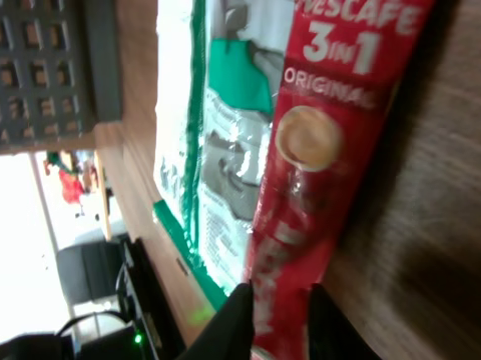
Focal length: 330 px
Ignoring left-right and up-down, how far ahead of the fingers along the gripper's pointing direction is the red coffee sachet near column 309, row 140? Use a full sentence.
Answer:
The forward distance from the fingertips along the gripper's pointing direction to the red coffee sachet near column 309, row 140 is 0.008 meters.
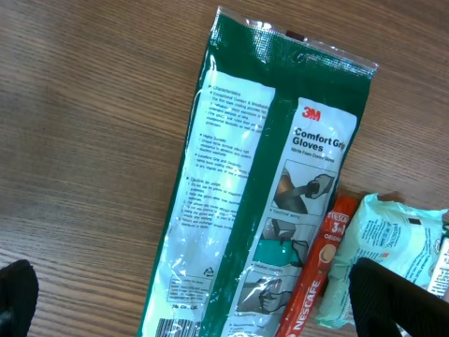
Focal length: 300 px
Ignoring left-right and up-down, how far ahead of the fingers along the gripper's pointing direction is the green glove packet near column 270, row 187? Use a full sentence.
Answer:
The forward distance from the fingertips along the gripper's pointing direction to the green glove packet near column 270, row 187 is 0.133 meters.
